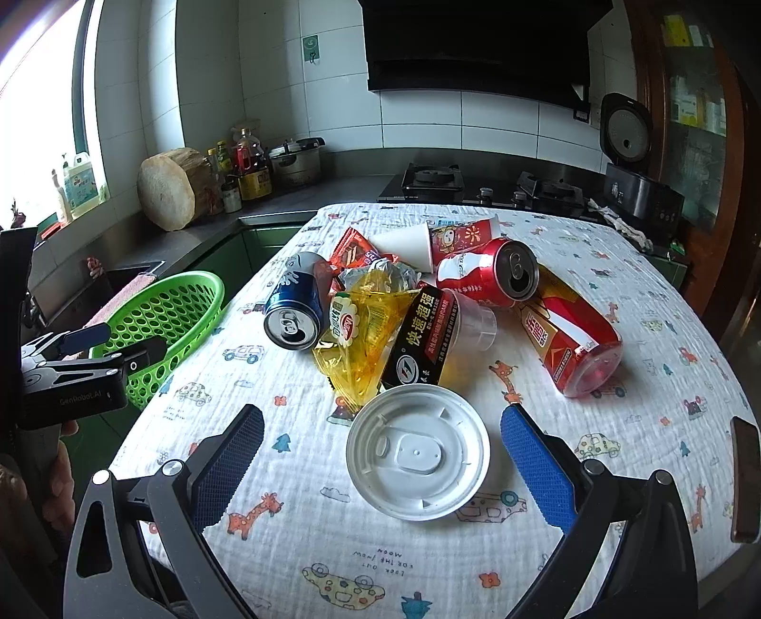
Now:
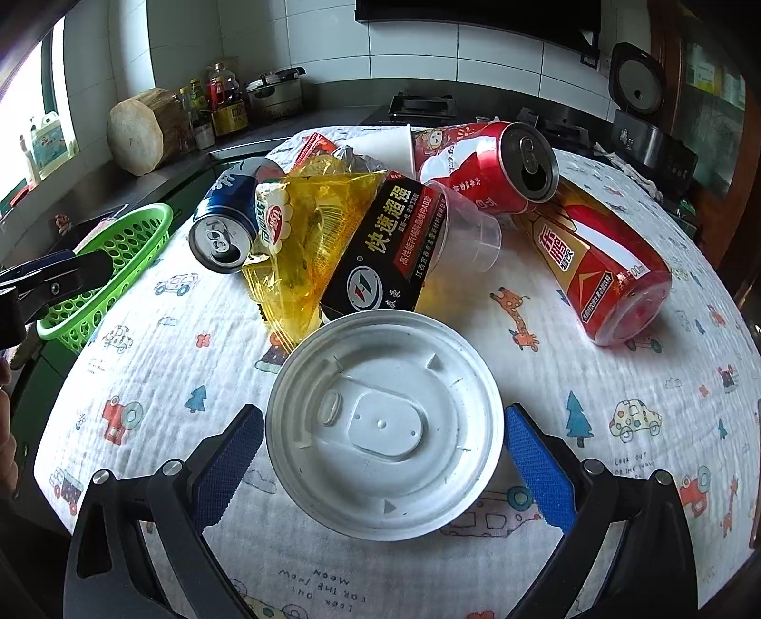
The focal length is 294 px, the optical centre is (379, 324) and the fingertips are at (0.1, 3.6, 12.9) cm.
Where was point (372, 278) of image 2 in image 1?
[412, 363]
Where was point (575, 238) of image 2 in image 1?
[548, 324]
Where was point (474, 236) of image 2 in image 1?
[477, 326]
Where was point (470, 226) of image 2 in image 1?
[475, 319]
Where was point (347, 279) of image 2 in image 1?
[396, 364]
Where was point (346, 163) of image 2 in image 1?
[386, 274]
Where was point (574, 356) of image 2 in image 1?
[548, 406]
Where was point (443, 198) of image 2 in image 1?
[456, 301]
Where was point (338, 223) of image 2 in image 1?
[382, 318]
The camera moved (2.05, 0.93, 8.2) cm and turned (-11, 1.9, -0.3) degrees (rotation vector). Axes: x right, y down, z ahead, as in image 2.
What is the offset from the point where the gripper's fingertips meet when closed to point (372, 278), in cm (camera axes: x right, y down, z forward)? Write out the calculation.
Same point in image 1: (412, 363)
Lens distortion: small
Without the rotation = (412, 363) rotated by (11, -1.9, 0.3) degrees = (402, 306)
Disparity in x = 402 - 372 = 30 px
Pixels from centre = 402 - 379 = 23 px
Depth = (focal length · move right - pixels from centre · move ahead) / disparity = (294 · 2.05 - 23 · 8.2) / 30 = (602.7 - 188.6) / 30 = 414.1 / 30 = 13.8 cm
Right of the camera = (x - centre x) · depth / focal length = (372 - 379) · 13.8 / 294 = -0.3 cm
Down from the camera = (y - centre y) · depth / focal length = (278 - 324) · 13.8 / 294 = -2.2 cm
Offset = (right, down, depth) - fingertips = (-0.3, -2.2, 13.8) - (0.1, 3.6, 12.9) = (-0.4, -5.8, 0.9) cm
Between the fingers? no
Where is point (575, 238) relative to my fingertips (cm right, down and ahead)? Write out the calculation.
Same point in image 1: (548, 324)
Lens distortion: too large to triangulate
Depth by eye ≈ 14.6 cm
Right of the camera ≈ 12.1 cm
Down from the camera ≈ -5.3 cm
Offset = (right, down, depth) - fingertips = (12.1, -5.3, 14.6) - (0.1, 3.6, 12.9) = (12.0, -8.9, 1.7) cm
Between the fingers? no
